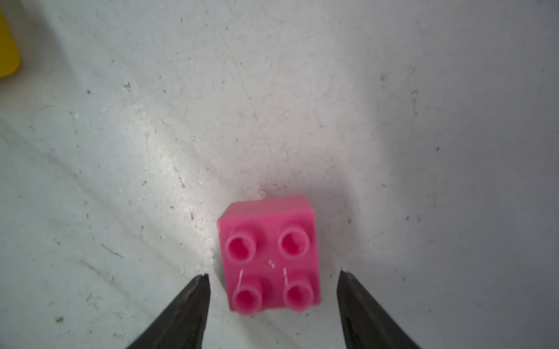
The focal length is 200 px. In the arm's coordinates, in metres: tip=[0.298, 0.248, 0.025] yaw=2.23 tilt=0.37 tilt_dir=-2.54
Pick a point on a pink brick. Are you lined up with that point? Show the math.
Pink brick: pixel (269, 256)
Going straight down, the gripper lands at: (272, 272)
Offset right in the image ≈ -0.001 m
Offset up in the image ≈ 0.023 m
Image right, in the arm's axes = (cos(yaw), sin(yaw)) = (cos(2.23), sin(2.23)) = (-0.612, 0.790)
Image up, in the arm's axes = (-sin(yaw), cos(yaw)) = (-0.790, -0.612)
Move = offset right * image right + offset up * image up = -0.001 * (-0.612, 0.790) + 0.023 * (-0.790, -0.612) = (-0.018, -0.015) m
New position = tip + move = (0.298, 0.248) + (-0.018, -0.015) = (0.280, 0.233) m
Length of the move = sqrt((-0.018)^2 + (-0.015)^2) = 0.023 m
Lined up (within 0.02 m)? 0.023 >= 0.02, so no
